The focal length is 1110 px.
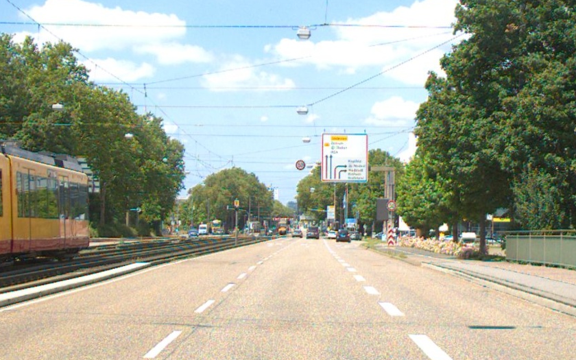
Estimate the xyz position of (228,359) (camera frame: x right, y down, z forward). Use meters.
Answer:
(-0.68, 1.94, 12.54)

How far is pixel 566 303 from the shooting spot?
20.3 metres

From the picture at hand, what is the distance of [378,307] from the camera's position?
1973 centimetres

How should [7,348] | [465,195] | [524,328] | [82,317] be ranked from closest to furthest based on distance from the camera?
[7,348]
[524,328]
[82,317]
[465,195]

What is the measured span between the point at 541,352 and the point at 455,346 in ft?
3.72

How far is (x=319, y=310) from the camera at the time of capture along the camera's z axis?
1930cm

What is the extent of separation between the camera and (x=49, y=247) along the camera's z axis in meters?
38.1

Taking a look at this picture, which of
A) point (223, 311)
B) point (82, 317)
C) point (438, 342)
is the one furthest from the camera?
point (223, 311)

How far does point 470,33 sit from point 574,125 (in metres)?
5.80

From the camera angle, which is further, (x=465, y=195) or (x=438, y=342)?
(x=465, y=195)

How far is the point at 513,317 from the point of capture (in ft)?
60.2

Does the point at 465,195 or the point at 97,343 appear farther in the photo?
the point at 465,195

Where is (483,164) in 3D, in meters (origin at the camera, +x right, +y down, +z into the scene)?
(8.45, -0.65, 47.85)

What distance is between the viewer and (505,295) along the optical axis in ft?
79.9

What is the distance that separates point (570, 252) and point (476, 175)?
15318mm

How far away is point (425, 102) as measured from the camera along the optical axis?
172ft

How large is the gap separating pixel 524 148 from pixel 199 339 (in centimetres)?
3062

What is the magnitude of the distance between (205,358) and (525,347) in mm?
4125

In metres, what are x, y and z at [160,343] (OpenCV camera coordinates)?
(-1.60, 1.96, 13.90)

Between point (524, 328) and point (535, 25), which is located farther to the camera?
point (535, 25)

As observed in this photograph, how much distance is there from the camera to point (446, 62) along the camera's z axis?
5148 cm

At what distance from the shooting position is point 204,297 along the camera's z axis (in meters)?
22.1

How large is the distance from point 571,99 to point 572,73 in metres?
4.00
